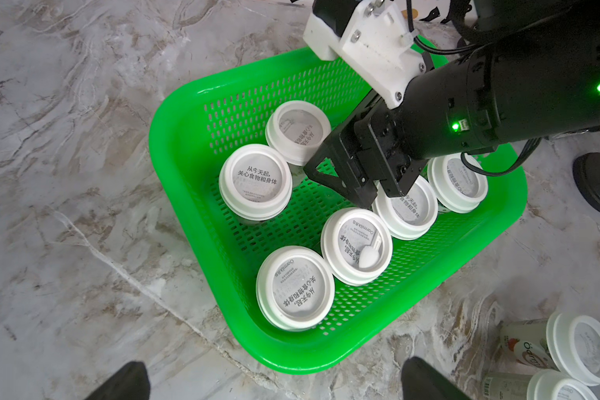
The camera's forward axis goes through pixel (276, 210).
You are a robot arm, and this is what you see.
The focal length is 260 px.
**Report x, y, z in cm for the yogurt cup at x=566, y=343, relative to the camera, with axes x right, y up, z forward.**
(30.8, -11.8, 27.6)

